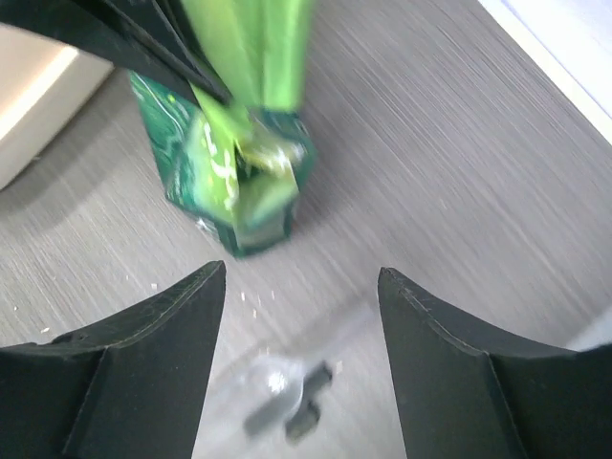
How much distance separates the camera from the spot at pixel (530, 92)?
Answer: 0.418 metres
How far from the camera would you say the spot at pixel (173, 251) is?
Answer: 0.396 metres
Please report the distance between the lens and the spot at pixel (459, 248).
Answer: 0.396 metres
Estimate the camera's range to the spot at pixel (475, 439).
Answer: 0.069 metres
Where along the depth axis is the spot at pixel (420, 221), counting from the camera?
Answer: 0.400 metres
Find the distance between the spot at pixel (232, 328) and the spot at pixel (420, 221).
Answer: 0.227 metres
From the camera, how far is the spot at pixel (232, 328)?
Answer: 0.386 metres
Let me know the depth of the spot at pixel (377, 59).
Answer: 0.423 metres
